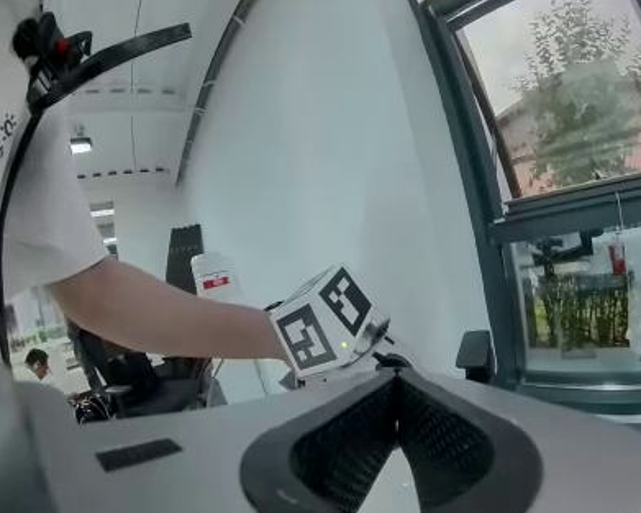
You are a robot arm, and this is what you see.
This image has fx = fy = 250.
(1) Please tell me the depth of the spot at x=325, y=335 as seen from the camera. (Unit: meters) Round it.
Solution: 0.20
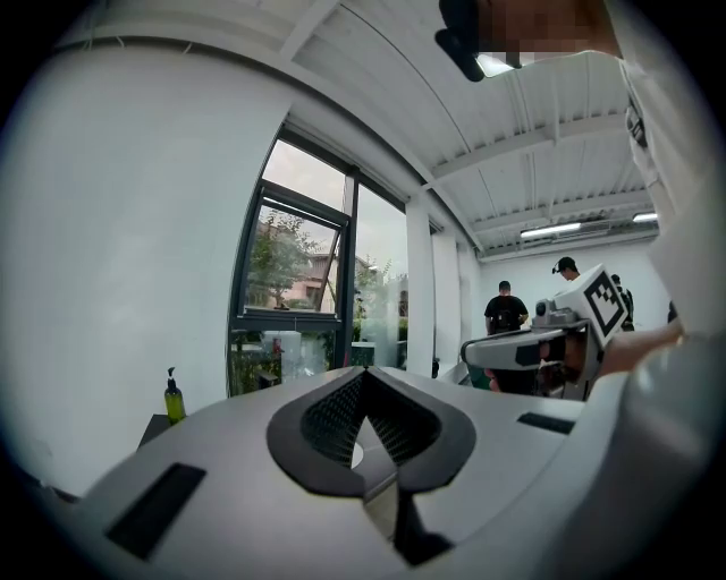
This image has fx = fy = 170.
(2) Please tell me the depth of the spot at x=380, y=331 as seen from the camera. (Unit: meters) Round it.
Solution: 1.81
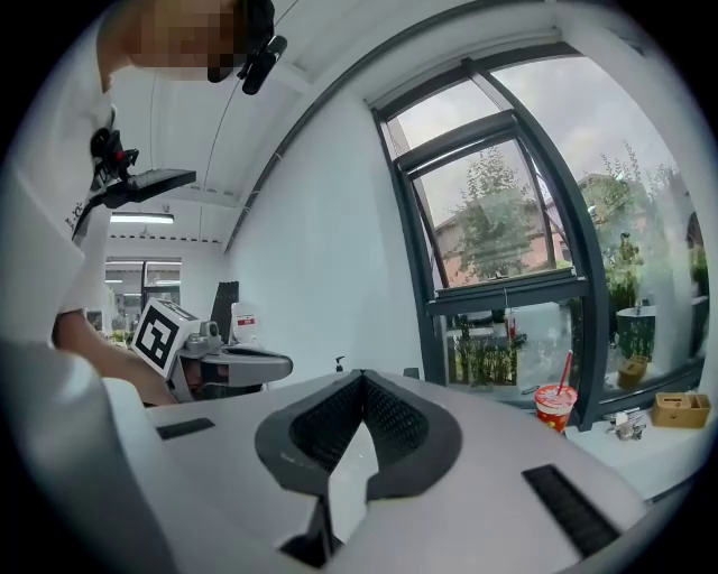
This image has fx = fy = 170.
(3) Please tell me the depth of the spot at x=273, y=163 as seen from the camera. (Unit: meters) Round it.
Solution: 1.45
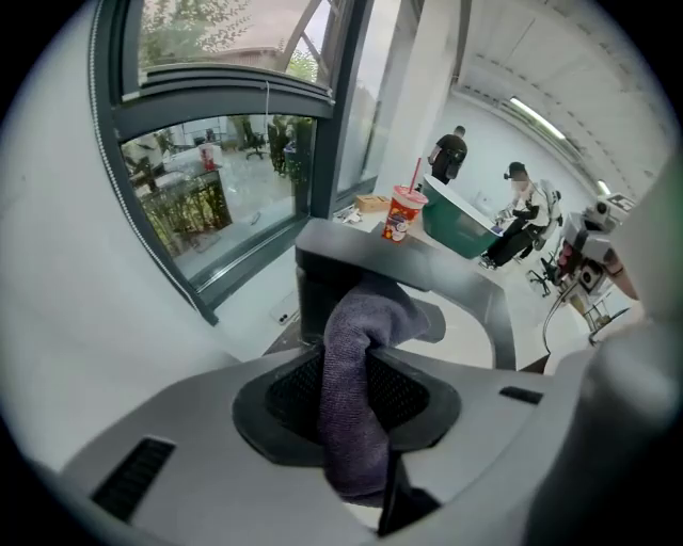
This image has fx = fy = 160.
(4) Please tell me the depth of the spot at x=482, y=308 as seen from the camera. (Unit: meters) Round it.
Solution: 0.33
